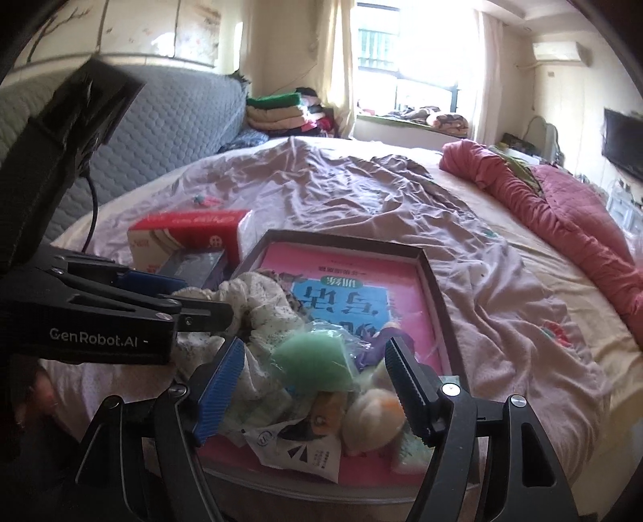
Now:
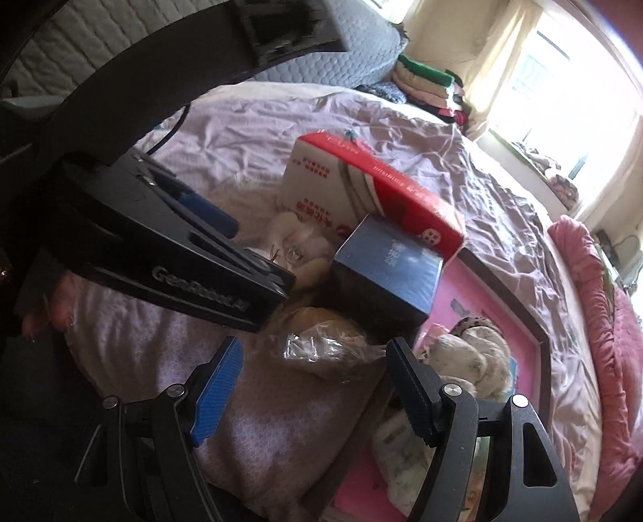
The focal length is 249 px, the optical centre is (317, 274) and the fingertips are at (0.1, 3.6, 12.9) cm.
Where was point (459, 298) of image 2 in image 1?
[289, 270]
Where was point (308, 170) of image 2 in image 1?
[140, 246]
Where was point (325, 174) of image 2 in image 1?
[147, 244]
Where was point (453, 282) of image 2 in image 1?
[280, 262]
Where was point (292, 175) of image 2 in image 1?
[135, 255]
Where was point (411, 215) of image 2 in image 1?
[198, 237]
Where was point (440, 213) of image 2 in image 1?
[218, 221]
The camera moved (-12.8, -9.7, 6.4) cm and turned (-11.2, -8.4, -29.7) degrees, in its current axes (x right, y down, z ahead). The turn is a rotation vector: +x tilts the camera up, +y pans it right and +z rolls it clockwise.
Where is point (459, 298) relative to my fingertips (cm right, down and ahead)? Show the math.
In image 1: (289, 270)
Lens distortion: too large to triangulate
Depth: about 24.5 cm
Right of the camera: about 15.9 cm
Down from the camera: about 2.7 cm
Offset = (right, down, depth) - fingertips = (15.9, 2.7, 24.5) - (0.1, 3.6, 12.9) = (15.8, -0.9, 11.6) cm
Between the fingers? no
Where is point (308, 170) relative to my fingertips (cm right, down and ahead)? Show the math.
In image 1: (140, 246)
Lens distortion: too large to triangulate
Depth: about 21.3 cm
Right of the camera: about -0.8 cm
Down from the camera: about -9.6 cm
Offset = (right, down, depth) - fingertips = (-0.8, -9.6, 21.3) - (0.1, 3.6, 12.9) = (-0.9, -13.2, 8.4) cm
Between the fingers? no
